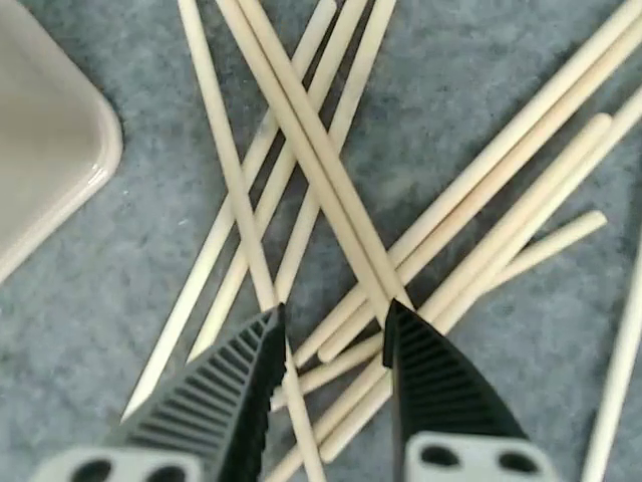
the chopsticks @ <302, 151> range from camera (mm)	136
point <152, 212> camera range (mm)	148
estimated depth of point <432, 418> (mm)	83
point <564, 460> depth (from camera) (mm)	159
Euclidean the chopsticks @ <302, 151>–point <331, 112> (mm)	17
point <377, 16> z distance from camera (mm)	135
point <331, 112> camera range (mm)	143
